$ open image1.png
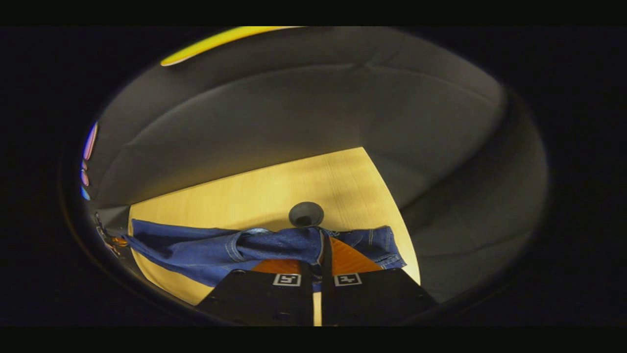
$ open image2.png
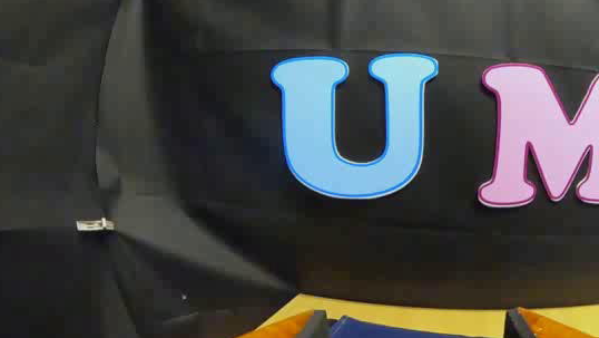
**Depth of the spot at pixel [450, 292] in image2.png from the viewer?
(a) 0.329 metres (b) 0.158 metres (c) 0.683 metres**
(c)

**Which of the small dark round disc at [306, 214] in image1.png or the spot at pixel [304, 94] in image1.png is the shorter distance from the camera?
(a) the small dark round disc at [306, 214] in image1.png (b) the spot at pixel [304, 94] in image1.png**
(b)

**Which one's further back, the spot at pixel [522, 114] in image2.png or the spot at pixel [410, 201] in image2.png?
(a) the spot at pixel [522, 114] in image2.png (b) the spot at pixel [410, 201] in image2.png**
(b)

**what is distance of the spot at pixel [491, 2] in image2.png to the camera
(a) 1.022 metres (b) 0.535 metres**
(b)

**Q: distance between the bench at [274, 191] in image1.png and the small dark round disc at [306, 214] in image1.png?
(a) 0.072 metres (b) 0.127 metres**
(a)

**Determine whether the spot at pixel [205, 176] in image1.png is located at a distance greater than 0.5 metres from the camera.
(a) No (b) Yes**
(a)

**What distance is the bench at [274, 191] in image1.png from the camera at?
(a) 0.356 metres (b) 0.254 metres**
(b)

